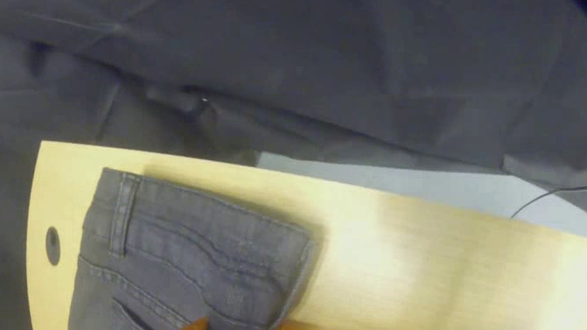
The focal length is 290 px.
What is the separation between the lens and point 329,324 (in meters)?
0.117

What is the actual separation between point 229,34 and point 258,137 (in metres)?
0.562

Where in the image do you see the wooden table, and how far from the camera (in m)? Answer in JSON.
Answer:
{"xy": [451, 270], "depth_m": 0.105}

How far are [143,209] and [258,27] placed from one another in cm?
33.8

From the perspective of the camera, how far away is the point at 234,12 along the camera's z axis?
1.081 ft

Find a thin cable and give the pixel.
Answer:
(585, 188)

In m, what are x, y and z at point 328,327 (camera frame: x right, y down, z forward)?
(0.021, 0.089, 0.117)

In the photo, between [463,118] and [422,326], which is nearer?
[422,326]

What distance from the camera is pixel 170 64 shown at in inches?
17.55

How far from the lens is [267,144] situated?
0.964 m

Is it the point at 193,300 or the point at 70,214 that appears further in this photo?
the point at 70,214

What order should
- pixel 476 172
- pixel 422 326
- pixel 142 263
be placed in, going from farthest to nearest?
pixel 476 172 > pixel 142 263 > pixel 422 326

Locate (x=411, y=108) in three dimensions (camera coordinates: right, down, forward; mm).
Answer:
(256, -143, 561)

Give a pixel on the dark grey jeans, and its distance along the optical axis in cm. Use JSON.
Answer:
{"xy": [179, 252], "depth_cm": 13.9}

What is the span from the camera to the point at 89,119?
0.489 m

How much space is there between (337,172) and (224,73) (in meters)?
0.688

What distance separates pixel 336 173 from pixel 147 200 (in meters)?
0.952

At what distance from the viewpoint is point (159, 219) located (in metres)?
0.148

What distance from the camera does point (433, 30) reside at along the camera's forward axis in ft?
1.058

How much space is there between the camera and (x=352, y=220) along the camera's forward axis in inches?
5.00
